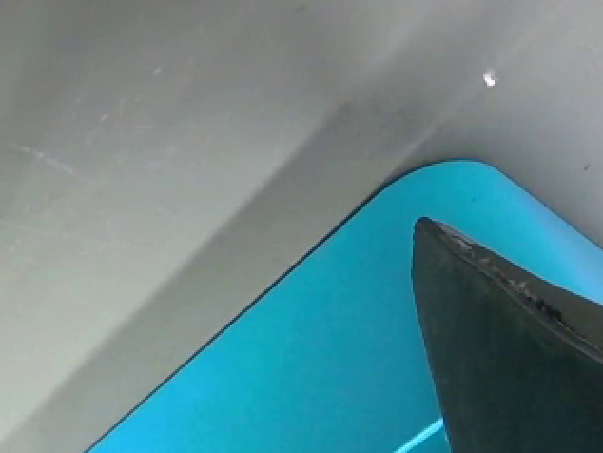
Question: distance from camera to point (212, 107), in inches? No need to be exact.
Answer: 6in

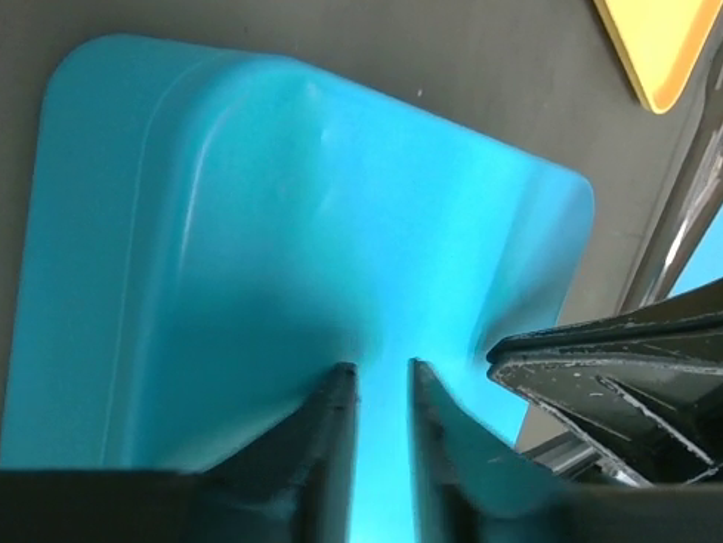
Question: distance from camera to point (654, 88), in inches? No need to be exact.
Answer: 15in

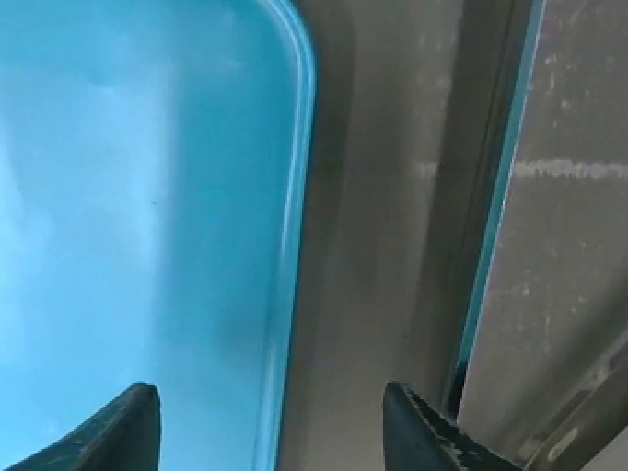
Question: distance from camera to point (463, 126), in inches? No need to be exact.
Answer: 6in

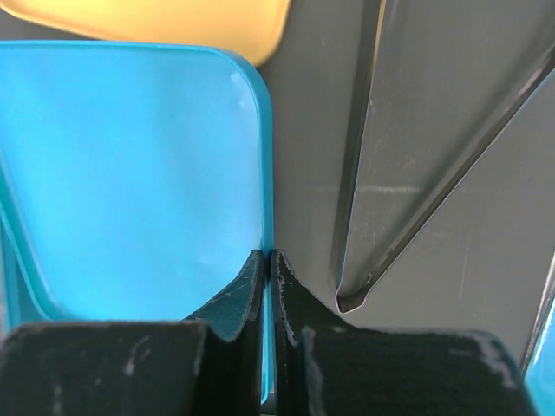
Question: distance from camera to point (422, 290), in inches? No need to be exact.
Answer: 10in

